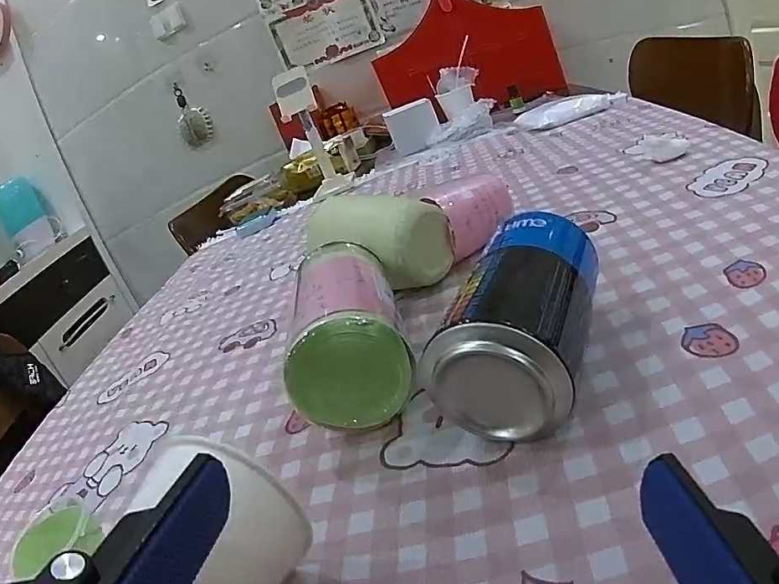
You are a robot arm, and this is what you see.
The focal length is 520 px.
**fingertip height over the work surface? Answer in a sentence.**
I'd estimate 0.071 metres.

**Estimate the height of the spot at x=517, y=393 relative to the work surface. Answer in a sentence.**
It's 0.035 metres up.

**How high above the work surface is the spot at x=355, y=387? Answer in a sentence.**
Its height is 0.028 metres.

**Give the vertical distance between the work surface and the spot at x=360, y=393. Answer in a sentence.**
Its height is 0.024 metres.

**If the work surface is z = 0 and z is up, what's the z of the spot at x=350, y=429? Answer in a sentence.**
Its height is 0.000 metres.

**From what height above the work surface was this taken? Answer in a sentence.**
It's 0.160 metres up.

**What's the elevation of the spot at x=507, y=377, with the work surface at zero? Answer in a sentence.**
It's 0.043 metres up.

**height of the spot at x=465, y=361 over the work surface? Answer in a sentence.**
It's 0.051 metres up.

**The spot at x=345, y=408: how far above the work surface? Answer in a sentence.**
Its height is 0.019 metres.

